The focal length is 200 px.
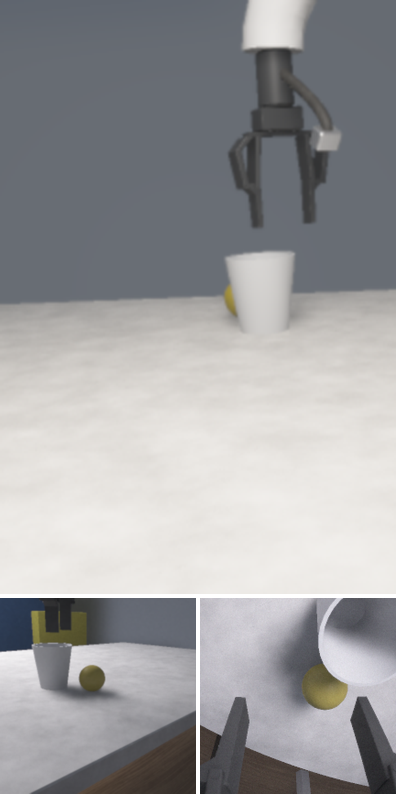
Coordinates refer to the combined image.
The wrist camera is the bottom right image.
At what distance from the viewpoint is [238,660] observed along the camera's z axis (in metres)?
0.243

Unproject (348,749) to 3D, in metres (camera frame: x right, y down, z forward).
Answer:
(0.102, 0.110, 0.387)

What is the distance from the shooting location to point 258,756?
2.040 m

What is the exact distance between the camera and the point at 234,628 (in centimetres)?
21.5

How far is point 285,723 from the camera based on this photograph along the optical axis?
32.2 cm

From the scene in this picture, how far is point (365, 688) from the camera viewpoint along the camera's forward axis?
11.27 inches

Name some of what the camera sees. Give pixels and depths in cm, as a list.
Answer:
- ball (323,688): 21.5 cm
- cup (368,629): 19.8 cm

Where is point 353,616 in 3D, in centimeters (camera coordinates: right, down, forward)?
(6.5, -8.9, 21.1)

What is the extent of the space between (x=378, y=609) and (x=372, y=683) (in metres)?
0.083

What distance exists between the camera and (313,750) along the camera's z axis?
0.379m

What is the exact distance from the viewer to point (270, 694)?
282mm

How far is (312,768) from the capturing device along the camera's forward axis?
0.427 metres

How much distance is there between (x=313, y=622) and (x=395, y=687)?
0.172 metres
